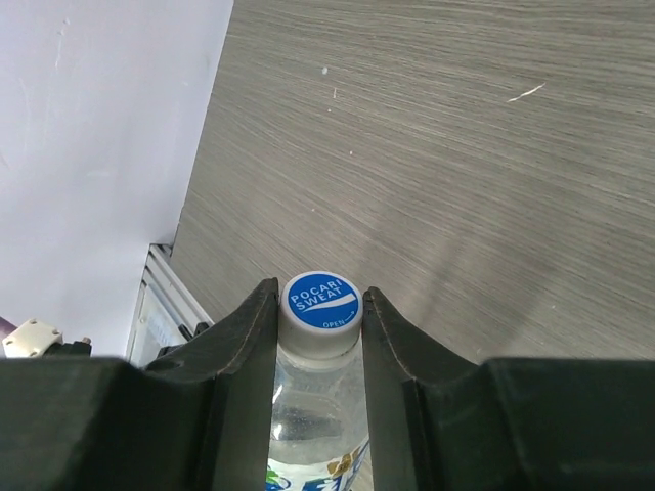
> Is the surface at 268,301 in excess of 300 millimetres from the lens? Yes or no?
No.
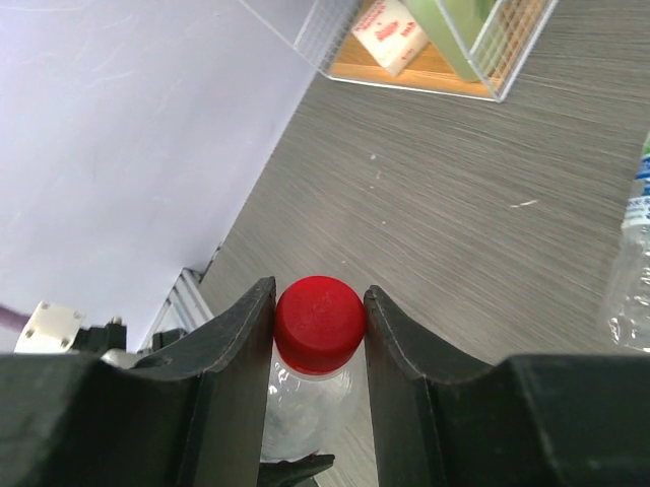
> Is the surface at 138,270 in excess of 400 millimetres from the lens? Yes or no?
Yes.
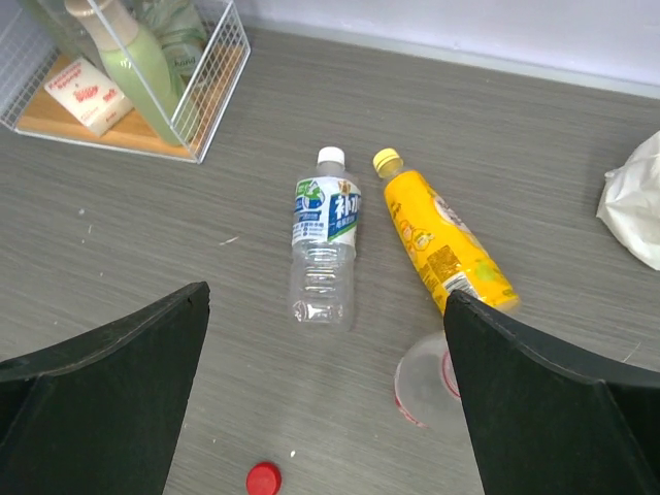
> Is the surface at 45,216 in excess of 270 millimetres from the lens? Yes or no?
Yes.
